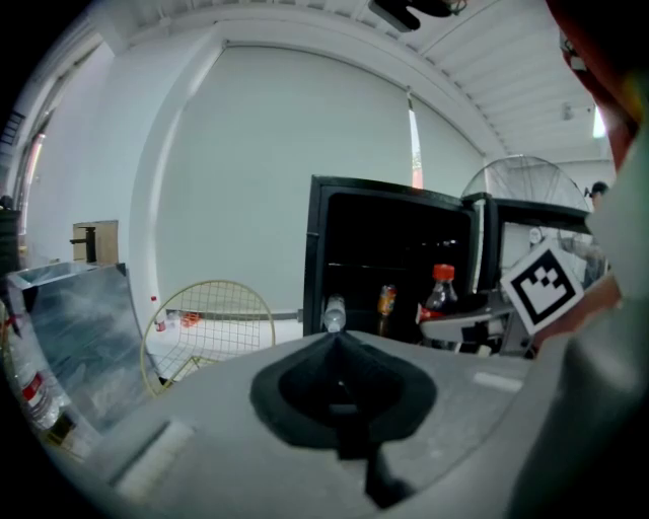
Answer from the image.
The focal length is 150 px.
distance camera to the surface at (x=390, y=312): 56.9cm
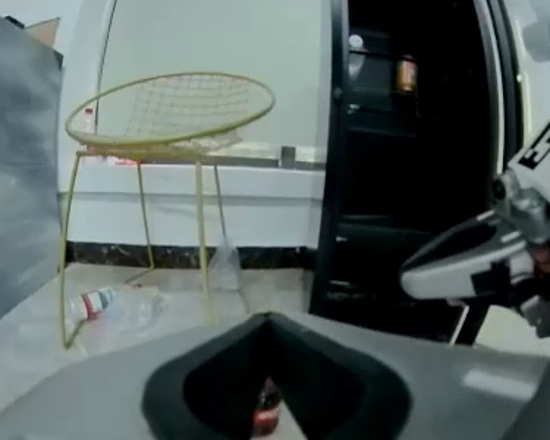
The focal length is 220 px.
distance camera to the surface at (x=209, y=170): 75.2cm
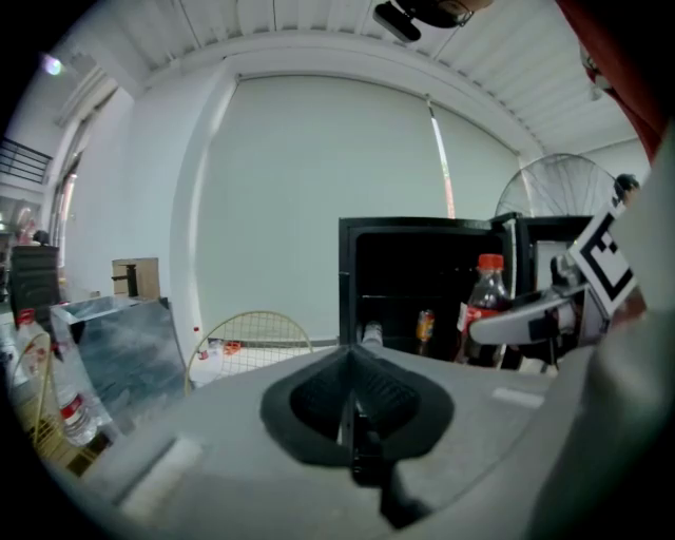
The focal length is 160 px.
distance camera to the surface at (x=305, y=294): 91.4cm
